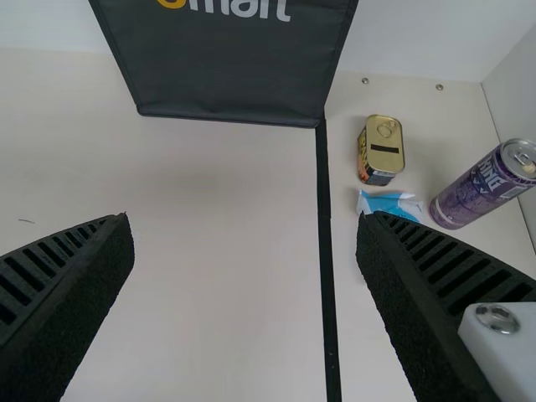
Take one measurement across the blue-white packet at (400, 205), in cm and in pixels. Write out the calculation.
True span ≈ 8.7 cm
Edges: (358, 200), (424, 209)
Apparent span = √((424 - 358)² + (209 - 200)²) = 67 px
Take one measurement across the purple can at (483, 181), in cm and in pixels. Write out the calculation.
True span ≈ 5.7 cm
Edges: (474, 165), (498, 206)
Apparent span = √((498 - 474)² + (206 - 165)²) = 48 px
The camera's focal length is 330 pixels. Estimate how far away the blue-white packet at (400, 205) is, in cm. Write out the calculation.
Depth = focal length × true span / apparent span = 330 × 8.7 / 67 = 42.9 cm
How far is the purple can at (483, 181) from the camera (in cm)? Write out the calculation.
Depth = focal length × true span / apparent span = 330 × 5.7 / 48 = 39.2 cm
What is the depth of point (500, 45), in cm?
54.4
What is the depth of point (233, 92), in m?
0.481
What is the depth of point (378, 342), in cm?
40.6
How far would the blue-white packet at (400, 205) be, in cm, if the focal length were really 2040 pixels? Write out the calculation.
Depth = focal length × true span / apparent span = 2040 × 8.7 / 67 = 264.9 cm
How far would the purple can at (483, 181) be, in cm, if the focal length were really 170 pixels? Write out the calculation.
Depth = focal length × true span / apparent span = 170 × 5.7 / 48 = 20.2 cm
